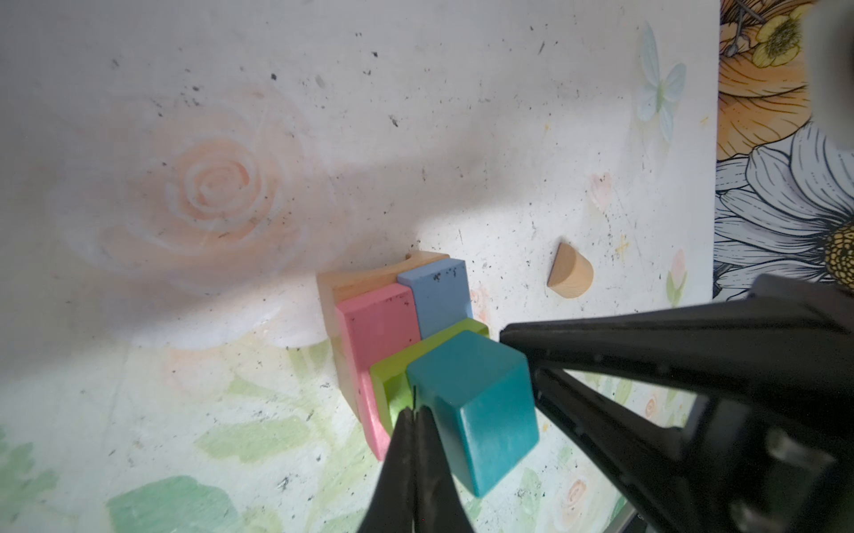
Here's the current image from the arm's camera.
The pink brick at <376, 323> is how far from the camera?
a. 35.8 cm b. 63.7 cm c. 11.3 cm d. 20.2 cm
c

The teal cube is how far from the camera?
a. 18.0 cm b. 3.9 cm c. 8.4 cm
c

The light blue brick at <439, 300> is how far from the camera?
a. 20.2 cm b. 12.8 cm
b

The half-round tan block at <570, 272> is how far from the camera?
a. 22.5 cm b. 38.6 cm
a

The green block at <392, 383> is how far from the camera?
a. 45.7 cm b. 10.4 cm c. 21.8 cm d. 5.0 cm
b

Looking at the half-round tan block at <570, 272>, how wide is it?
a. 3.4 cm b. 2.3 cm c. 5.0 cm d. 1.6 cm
a

